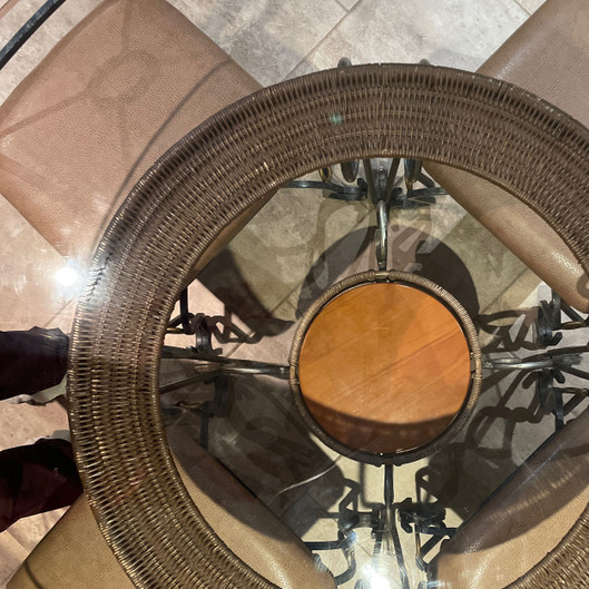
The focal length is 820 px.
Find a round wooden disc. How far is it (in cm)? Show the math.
Pixel: (385, 366)
Endpoints: (305, 402), (463, 333)
Apparent size = sqrt((463 - 305)^2 + (402 - 333)^2) = 172 px
Real size ≈ 25.0 cm
Depth = focal length * real size / apparent size = 820 * 25.0 / 172 = 119.2 cm
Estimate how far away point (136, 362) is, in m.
1.02
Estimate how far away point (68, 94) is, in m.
1.20
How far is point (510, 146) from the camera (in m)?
1.02
